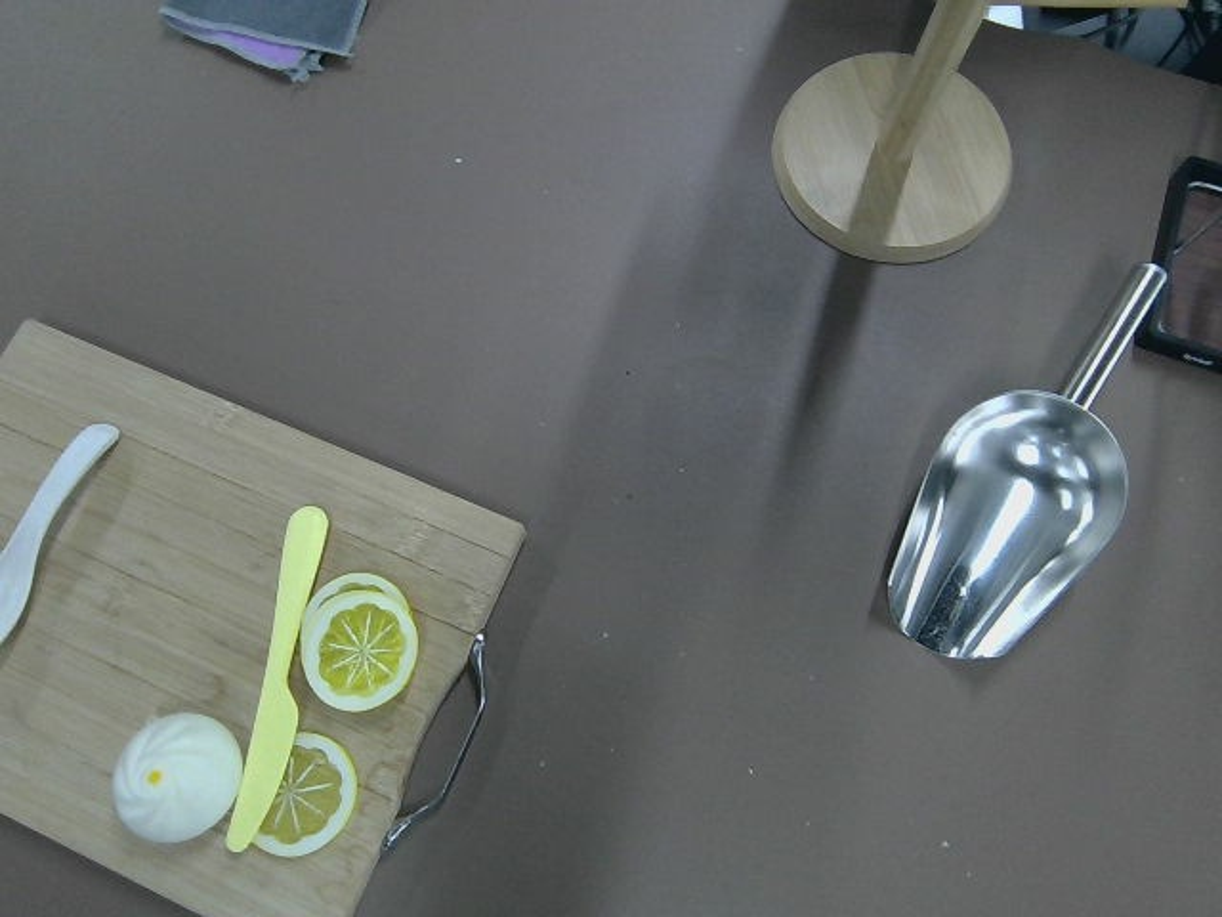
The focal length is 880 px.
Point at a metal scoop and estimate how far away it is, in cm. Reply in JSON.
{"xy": [1024, 491], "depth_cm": 47.1}
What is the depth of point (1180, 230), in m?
0.54
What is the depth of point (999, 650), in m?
0.46
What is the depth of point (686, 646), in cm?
48.0
